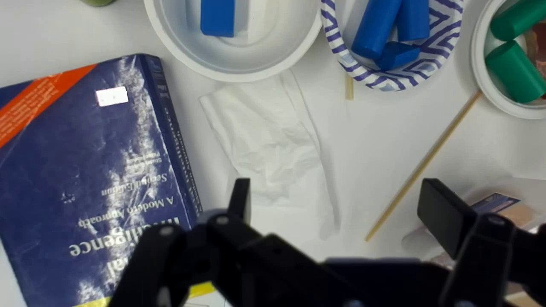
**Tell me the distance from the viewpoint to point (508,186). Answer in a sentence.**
The distance from the camera to point (508,186) comes out to 36.5 centimetres.

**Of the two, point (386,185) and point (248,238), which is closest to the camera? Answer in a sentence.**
In this photo, of point (386,185) and point (248,238), the one closer to the camera is point (248,238).

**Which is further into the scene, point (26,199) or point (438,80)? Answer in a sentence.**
Between point (26,199) and point (438,80), the one lying at greater depth is point (438,80).

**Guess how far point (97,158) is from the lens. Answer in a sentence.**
The distance from the camera to point (97,158) is 29.2 centimetres.

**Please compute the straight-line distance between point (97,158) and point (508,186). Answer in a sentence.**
Going straight from point (97,158) to point (508,186) covers 44.5 centimetres.

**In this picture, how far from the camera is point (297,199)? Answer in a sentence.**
Point (297,199) has a depth from the camera of 35.5 centimetres.

